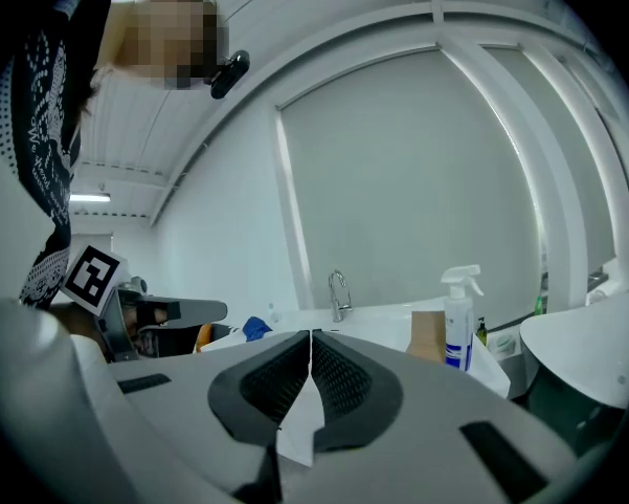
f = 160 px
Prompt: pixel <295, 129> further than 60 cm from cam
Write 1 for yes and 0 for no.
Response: 1

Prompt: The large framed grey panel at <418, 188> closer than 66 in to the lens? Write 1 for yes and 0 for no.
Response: 1

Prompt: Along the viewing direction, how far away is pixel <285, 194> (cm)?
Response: 106.0 cm

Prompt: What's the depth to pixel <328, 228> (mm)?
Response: 1021 mm

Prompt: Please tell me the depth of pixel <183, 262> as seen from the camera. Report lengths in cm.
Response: 178.1 cm

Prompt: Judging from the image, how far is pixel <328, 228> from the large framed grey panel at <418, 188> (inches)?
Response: 23.5 in

